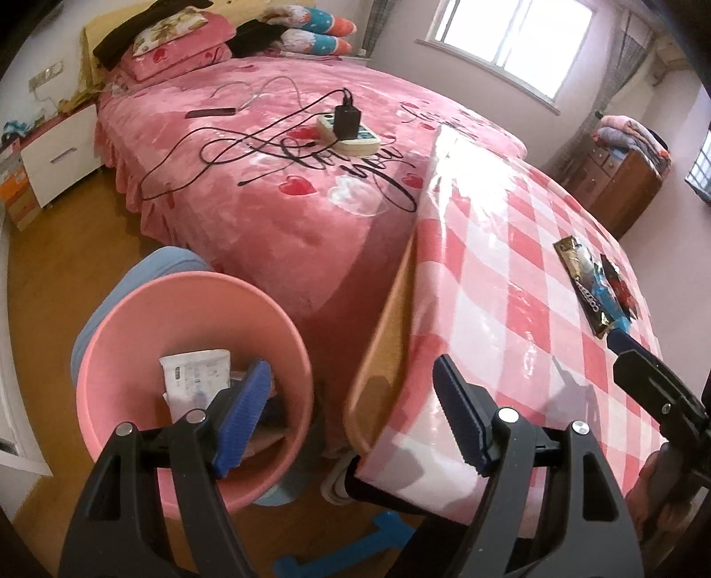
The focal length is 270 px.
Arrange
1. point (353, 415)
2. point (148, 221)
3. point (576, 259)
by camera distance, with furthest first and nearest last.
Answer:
point (148, 221) → point (576, 259) → point (353, 415)

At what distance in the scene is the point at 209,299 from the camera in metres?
0.24

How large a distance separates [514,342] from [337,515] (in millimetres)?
626

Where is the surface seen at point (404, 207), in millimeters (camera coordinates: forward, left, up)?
(411, -83, 132)

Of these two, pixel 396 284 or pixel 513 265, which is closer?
pixel 396 284

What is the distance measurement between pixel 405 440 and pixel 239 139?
0.55 metres

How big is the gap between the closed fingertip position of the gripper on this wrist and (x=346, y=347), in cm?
18.6

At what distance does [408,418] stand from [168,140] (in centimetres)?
68.0

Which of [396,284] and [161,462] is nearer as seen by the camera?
[161,462]

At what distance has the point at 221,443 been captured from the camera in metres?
0.07

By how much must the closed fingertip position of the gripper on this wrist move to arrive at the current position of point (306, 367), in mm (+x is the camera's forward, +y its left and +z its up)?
(77, 35, -25)

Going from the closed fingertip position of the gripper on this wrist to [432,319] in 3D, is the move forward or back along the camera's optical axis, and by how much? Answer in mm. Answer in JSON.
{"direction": "forward", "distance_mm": 22}

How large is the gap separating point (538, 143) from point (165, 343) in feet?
9.52

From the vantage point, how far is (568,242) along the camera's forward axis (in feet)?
0.91

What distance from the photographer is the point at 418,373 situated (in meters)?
0.14

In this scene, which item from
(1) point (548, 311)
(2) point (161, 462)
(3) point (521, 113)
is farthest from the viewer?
(3) point (521, 113)

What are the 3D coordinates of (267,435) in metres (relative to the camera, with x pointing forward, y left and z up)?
(0.298, 0.106, -0.182)

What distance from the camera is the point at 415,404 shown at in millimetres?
128

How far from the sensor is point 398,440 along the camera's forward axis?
0.12 m

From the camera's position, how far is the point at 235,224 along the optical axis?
1.175 feet

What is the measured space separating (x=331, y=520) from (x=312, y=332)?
54.2 cm

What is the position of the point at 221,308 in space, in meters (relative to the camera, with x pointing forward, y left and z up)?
(0.254, 0.132, -0.018)

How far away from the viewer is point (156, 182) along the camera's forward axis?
1.414ft

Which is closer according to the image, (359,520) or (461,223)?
(461,223)

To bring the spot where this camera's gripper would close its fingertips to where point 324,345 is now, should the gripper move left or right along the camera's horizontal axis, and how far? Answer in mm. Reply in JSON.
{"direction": "left", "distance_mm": 32}

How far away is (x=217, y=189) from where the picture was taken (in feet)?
1.22

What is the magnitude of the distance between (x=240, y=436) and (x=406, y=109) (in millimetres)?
1034
